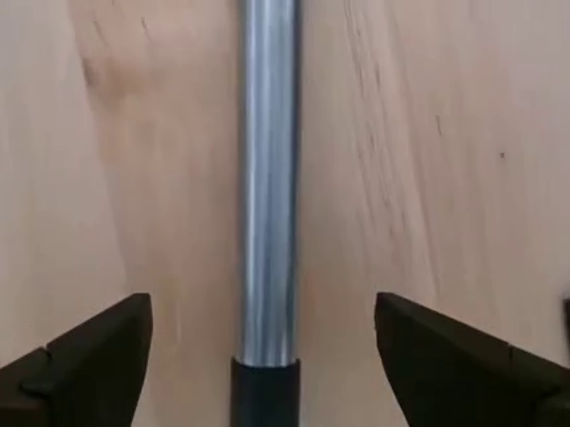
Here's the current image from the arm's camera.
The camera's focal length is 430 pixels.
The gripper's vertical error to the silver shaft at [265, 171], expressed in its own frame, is 3 cm up.
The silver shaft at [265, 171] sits 4 cm from the gripper's fingertips.
